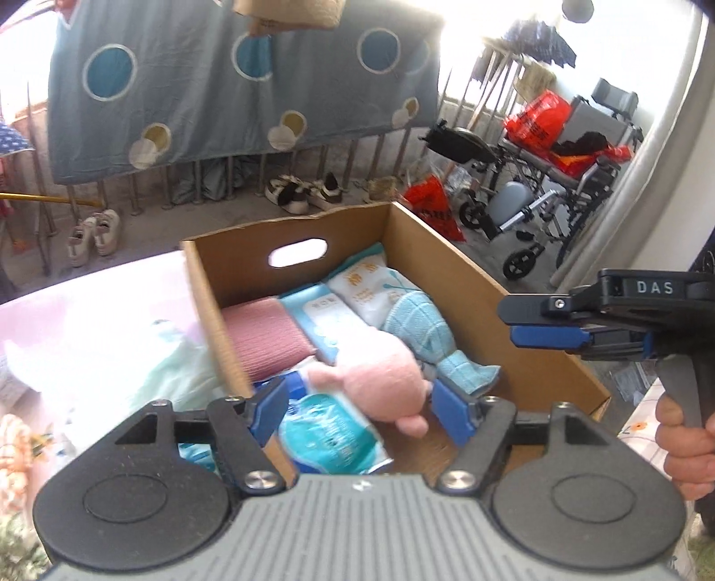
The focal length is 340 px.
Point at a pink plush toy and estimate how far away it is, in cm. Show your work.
Pixel: (376, 370)
Edge pixels: (361, 411), (399, 339)
Apparent span = √((399 − 361)² + (411 − 339)²) = 81 px
Physical span ≈ 7.6 cm
Depth = focal length × physical span / apparent span = 340 × 7.6 / 81 = 31.9 cm
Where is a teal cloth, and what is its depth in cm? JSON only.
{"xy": [415, 319], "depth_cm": 37.4}
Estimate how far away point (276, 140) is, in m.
1.254
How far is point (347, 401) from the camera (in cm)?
28.9
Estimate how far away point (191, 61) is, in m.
0.851
